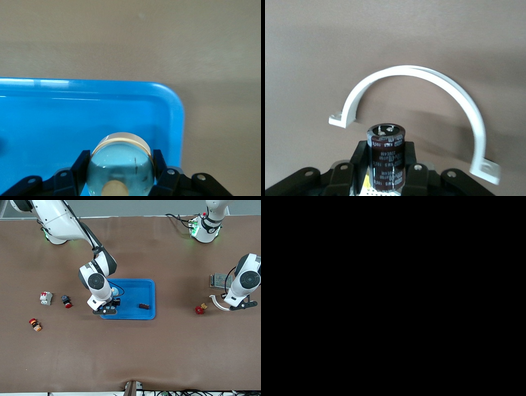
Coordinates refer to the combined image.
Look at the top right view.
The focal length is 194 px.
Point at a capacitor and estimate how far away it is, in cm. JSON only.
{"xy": [385, 163], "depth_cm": 14.8}
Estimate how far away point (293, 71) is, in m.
0.27
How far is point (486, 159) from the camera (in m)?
0.21
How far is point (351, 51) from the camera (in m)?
0.23
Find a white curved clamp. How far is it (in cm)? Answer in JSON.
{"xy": [436, 76], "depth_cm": 18.2}
